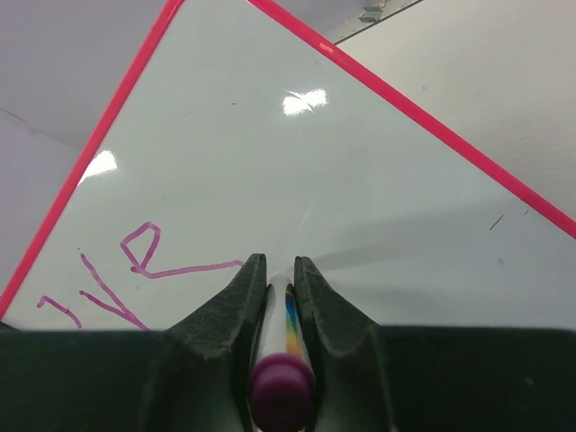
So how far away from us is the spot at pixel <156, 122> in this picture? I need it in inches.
The depth is 7.2 inches.

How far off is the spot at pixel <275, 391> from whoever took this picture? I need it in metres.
0.068 metres from the camera.

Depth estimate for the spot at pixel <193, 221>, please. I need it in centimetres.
Close to 18.8 centimetres.

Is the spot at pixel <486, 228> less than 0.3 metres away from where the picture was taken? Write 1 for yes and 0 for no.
1

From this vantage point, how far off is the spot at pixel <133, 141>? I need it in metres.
Roughly 0.186 metres.

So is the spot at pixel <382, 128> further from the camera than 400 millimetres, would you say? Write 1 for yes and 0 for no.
0

